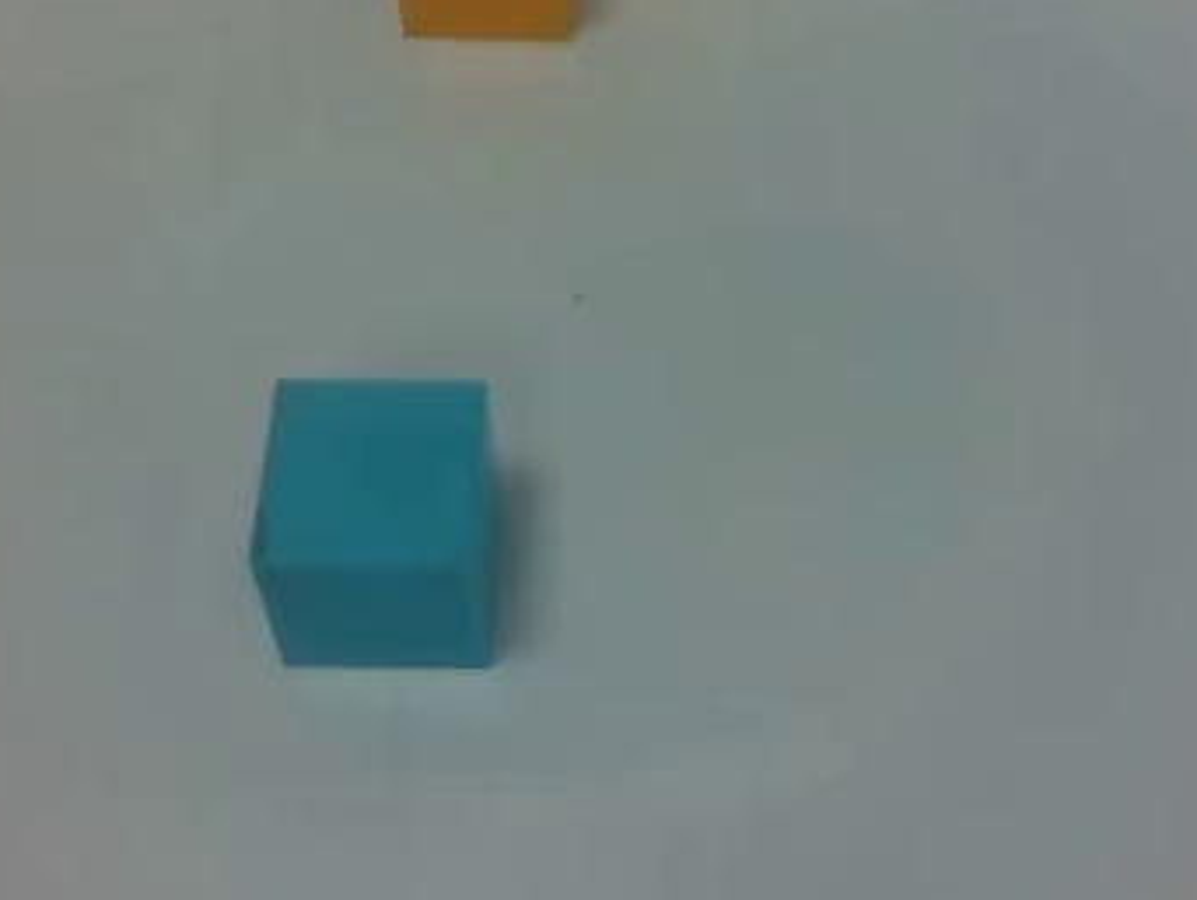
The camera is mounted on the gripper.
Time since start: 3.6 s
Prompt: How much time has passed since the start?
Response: 3.6 seconds have passed since the start.

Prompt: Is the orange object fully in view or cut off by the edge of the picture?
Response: It is cut off by the top edge of the picture.

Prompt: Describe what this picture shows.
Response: A teal-blue cube sits on a plain pale surface, with part of an orange block visible at the top edge.

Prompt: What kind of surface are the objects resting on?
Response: A plain, pale greyish-white surface

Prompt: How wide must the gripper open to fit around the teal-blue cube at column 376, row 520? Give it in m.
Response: about 0.042 m

